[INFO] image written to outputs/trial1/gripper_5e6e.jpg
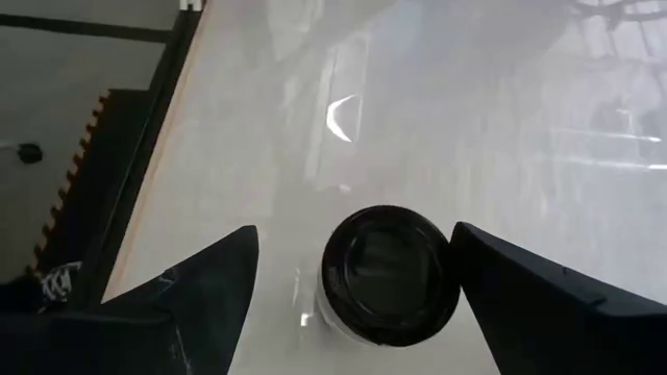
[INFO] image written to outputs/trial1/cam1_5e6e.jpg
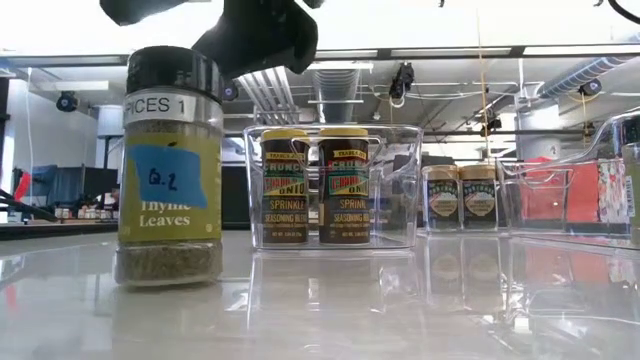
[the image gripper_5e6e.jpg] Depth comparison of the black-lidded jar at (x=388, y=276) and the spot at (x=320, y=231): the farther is the spot at (x=320, y=231).
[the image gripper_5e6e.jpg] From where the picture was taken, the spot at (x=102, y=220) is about 22.0 centimeters away.
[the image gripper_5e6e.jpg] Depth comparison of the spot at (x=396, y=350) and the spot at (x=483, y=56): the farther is the spot at (x=483, y=56).
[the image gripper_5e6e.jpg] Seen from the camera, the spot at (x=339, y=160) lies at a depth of 23.8 centimeters.
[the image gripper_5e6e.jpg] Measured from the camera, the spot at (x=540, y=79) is 26.6 centimeters away.
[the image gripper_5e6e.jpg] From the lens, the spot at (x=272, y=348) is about 19.2 centimeters away.
